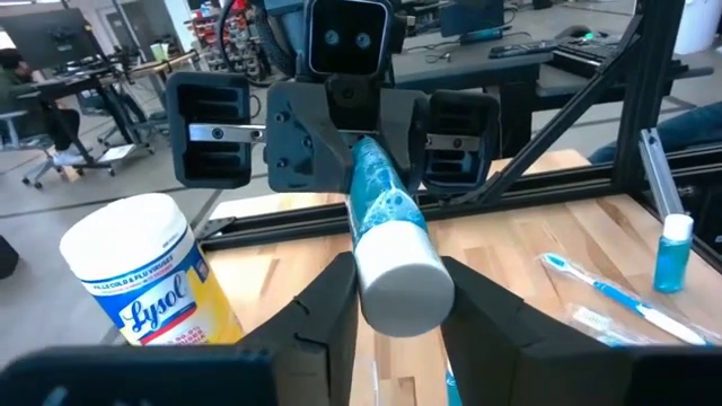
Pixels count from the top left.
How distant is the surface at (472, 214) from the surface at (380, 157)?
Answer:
~0.505 m.
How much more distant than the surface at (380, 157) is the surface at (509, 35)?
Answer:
~0.933 m.
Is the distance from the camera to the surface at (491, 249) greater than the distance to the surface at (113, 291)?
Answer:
Yes.
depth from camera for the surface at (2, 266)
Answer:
~2.289 m.
